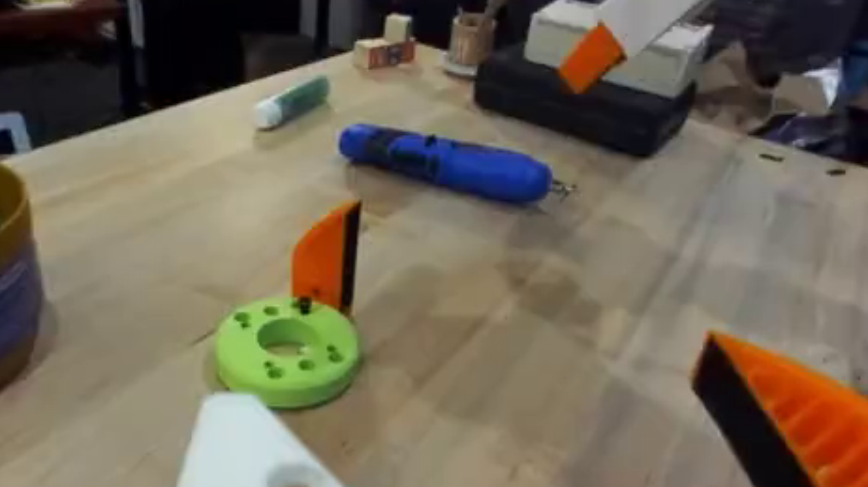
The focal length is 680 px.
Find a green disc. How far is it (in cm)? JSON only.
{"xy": [286, 350], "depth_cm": 43.5}
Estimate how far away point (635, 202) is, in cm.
67.3
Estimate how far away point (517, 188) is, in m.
0.62
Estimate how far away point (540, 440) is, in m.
0.40
